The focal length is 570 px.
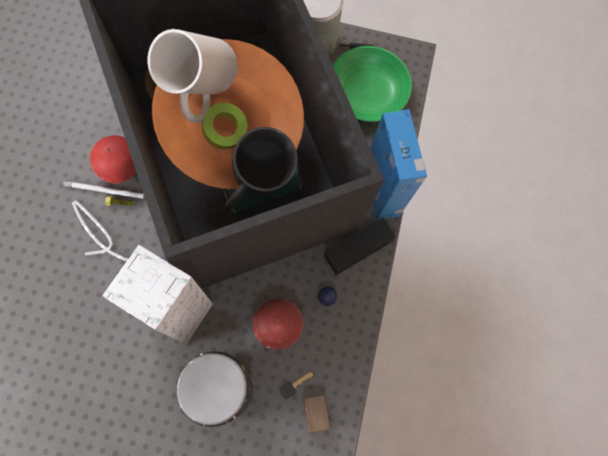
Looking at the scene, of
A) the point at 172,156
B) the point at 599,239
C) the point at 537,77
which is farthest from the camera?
the point at 537,77

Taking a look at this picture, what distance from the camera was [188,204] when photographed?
2.833 feet

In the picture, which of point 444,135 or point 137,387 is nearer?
point 137,387

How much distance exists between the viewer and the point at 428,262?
1493 mm

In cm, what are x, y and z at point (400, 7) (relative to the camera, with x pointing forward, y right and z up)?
(170.0, 28.6, 65.6)

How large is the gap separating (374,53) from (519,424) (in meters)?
0.982

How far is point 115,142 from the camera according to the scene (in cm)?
82.2

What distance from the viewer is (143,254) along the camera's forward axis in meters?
0.631

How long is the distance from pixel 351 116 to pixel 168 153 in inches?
10.11

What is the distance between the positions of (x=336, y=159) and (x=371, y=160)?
14.0 cm

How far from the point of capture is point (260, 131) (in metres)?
0.710

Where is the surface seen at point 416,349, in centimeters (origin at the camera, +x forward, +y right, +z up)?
(143.1, 28.0, -30.3)

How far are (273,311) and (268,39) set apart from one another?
460 mm

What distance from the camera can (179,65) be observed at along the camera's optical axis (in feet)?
2.487

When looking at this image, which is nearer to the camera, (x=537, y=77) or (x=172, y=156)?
(x=172, y=156)

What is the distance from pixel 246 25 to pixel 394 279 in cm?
79.5

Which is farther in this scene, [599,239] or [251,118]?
[599,239]

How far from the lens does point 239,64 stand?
80.8cm

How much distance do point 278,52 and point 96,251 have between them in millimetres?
419

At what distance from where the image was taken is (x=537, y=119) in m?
1.618

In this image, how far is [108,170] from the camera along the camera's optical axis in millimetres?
818

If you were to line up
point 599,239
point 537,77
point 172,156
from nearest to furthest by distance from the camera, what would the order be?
point 172,156 < point 599,239 < point 537,77

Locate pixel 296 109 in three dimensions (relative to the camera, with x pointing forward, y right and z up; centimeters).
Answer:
(81.2, -1.0, 16.9)
